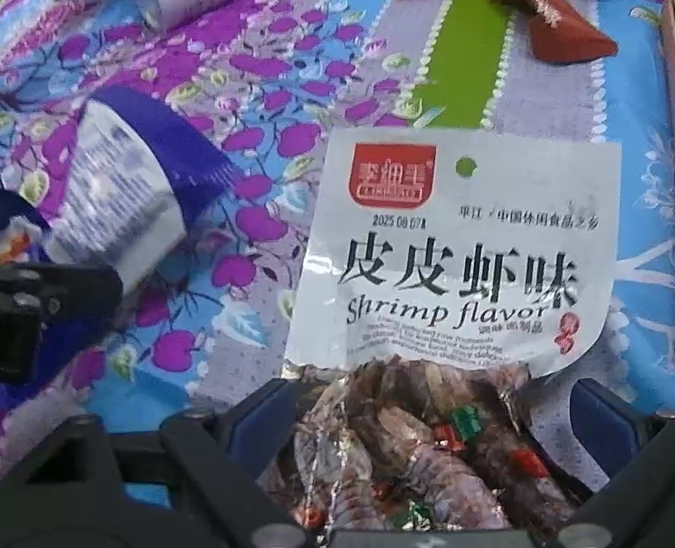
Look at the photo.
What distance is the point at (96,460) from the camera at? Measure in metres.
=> The point at (96,460) is at a depth of 0.077 metres.
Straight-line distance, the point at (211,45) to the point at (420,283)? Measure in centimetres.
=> The vector from the point at (211,45) to the point at (420,283) has a length of 25.1 centimetres.
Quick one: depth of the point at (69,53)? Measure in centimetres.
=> Measured from the camera, the point at (69,53) is 34.5 centimetres away.
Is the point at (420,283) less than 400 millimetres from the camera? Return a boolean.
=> true
